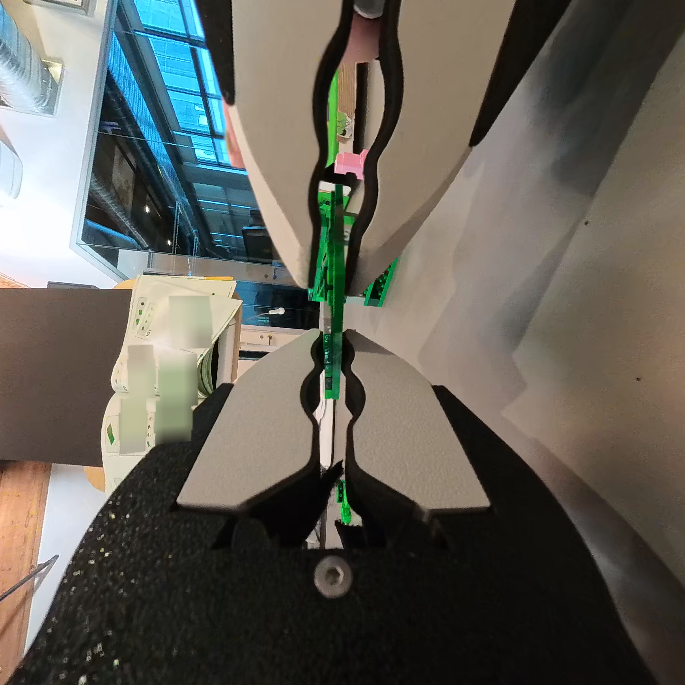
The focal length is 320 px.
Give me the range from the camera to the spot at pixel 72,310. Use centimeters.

Close to 51.4 cm.

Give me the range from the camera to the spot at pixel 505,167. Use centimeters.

Close to 13.8 cm.

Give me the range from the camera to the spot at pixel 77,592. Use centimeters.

Close to 4.7 cm.

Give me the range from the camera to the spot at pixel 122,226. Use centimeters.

Close to 386.0 cm.

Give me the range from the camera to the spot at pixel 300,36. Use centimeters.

Close to 7.9 cm.

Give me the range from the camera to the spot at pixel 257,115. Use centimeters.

Close to 8.6 cm.

